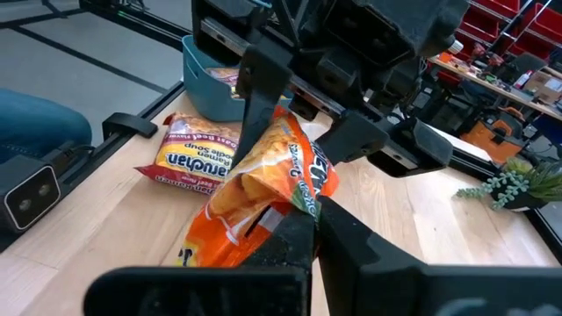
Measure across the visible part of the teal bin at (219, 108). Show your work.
Real size ≈ 13.4 cm
Edges: (182, 42), (229, 120)
Size in pixels = √((229 − 182)² + (120 − 42)²) = 91 px
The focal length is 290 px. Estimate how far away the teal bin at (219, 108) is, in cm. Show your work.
Depth = focal length × real size / size in pixels = 290 × 13.4 / 91 = 42.7 cm
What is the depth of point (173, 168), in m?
0.302
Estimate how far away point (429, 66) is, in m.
2.795
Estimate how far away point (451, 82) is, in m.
2.840
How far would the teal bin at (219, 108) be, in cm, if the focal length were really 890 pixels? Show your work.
Depth = focal length × real size / size in pixels = 890 × 13.4 / 91 = 131.1 cm
